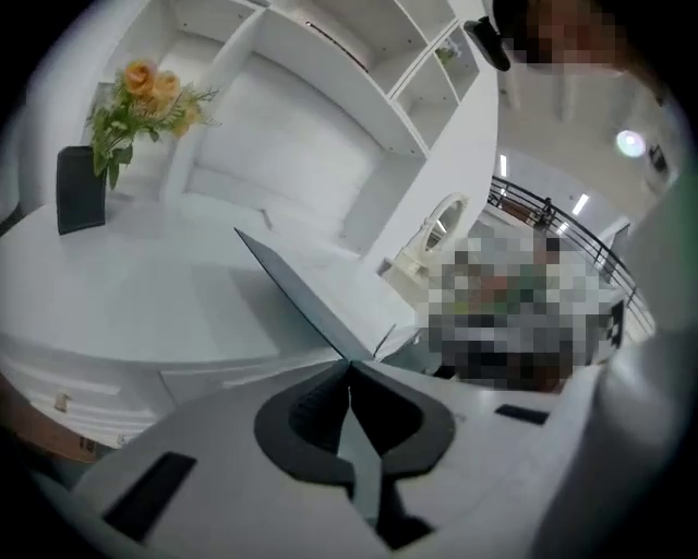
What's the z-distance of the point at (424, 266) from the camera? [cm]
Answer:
Roughly 136.3 centimetres
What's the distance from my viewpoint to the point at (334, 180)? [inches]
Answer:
Roughly 26.4 inches
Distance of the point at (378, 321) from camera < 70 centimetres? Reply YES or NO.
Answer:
YES
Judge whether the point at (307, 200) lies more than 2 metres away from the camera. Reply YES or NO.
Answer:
NO
